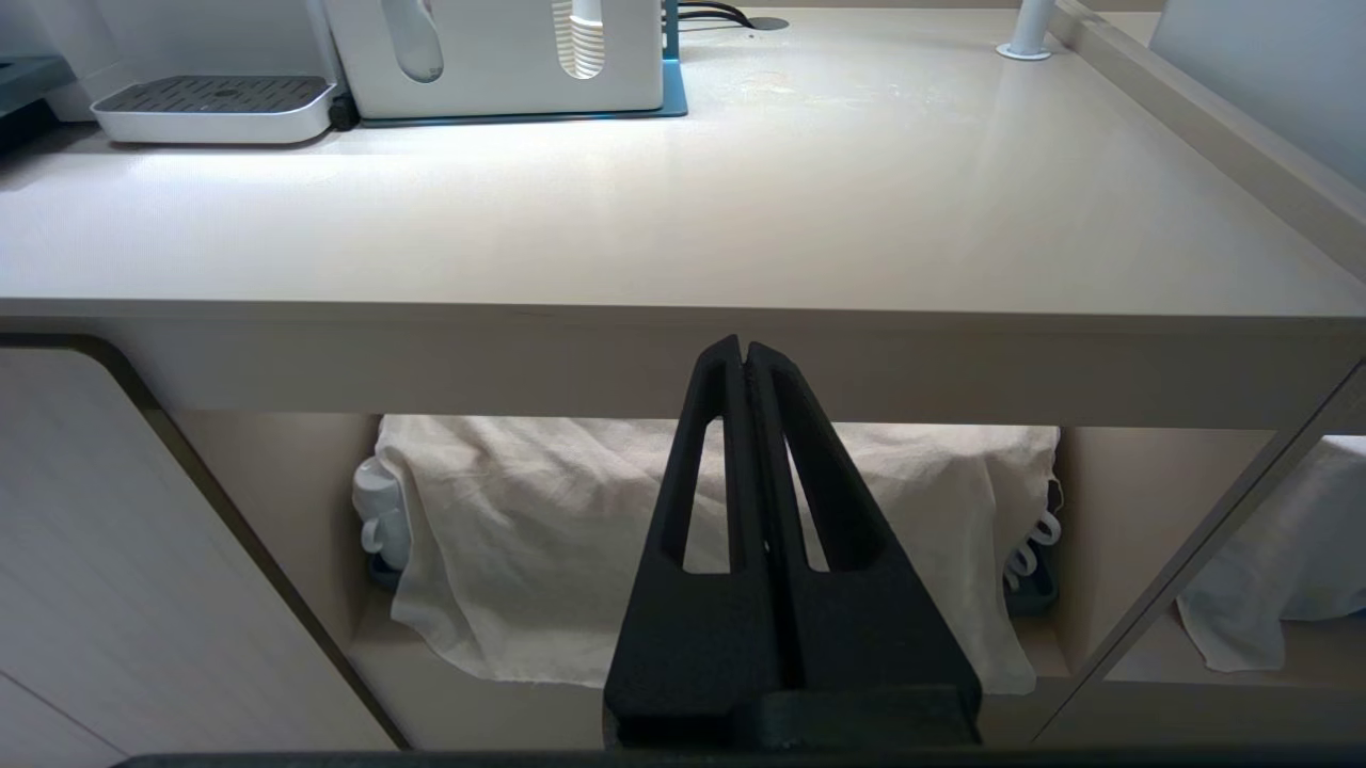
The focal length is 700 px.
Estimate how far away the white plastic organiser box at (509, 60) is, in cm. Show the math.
True size: about 27.5 cm
Edges: (342, 60), (661, 60)
Size in the image = 661 - 342 = 319 px
Depth = focal length * true size / size in the image = 700 * 27.5 / 319 = 60.3 cm
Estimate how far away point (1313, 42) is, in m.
0.54
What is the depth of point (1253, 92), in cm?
59.1
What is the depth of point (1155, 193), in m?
0.52
